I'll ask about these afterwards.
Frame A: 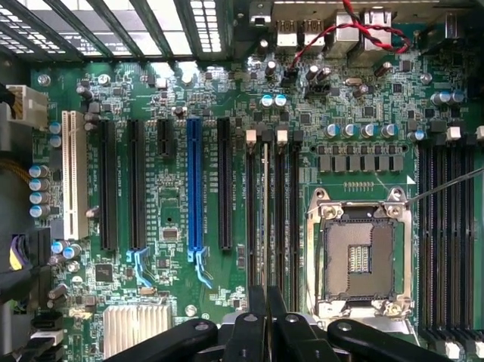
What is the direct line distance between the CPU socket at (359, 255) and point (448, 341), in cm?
Around 8.1 centimetres.

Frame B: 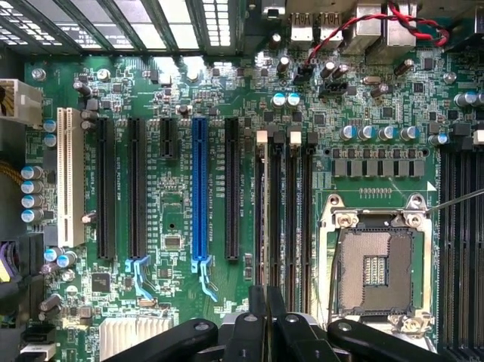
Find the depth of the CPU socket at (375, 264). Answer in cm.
Around 19.7 centimetres.

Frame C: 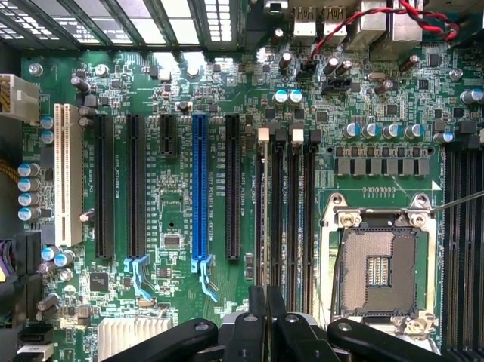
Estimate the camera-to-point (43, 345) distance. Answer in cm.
Around 18.9 centimetres.

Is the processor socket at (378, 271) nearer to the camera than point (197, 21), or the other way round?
Point (197, 21).

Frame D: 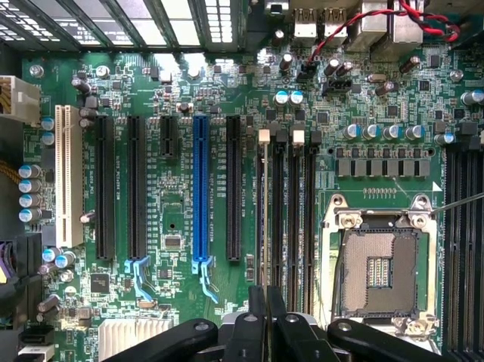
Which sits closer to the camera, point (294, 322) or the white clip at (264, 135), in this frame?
Point (294, 322).

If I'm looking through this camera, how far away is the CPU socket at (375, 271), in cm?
Around 19.4 centimetres.

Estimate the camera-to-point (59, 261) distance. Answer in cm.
Around 18.4 centimetres.

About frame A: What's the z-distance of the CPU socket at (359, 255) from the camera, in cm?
Around 21.3 centimetres.

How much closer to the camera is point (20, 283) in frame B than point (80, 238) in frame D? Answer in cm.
4.0 centimetres.

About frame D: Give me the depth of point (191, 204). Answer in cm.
Around 19.3 centimetres.

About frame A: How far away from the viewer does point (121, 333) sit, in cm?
Around 20.3 centimetres.

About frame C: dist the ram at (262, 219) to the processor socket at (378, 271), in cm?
Around 8.4 centimetres.

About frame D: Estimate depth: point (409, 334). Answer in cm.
Around 19.1 centimetres.

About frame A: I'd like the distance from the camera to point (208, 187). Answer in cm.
Around 21.2 centimetres.

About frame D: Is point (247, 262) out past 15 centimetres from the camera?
Yes.

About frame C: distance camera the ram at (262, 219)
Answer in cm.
Around 19.3 centimetres.

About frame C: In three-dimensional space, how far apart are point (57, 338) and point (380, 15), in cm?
Around 28.0 centimetres.

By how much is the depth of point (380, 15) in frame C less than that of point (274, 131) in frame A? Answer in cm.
4.4 centimetres.

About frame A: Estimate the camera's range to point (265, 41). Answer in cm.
Around 19.8 centimetres.

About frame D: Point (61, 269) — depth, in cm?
Around 19.2 centimetres.

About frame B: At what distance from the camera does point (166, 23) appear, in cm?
Around 15.8 centimetres.

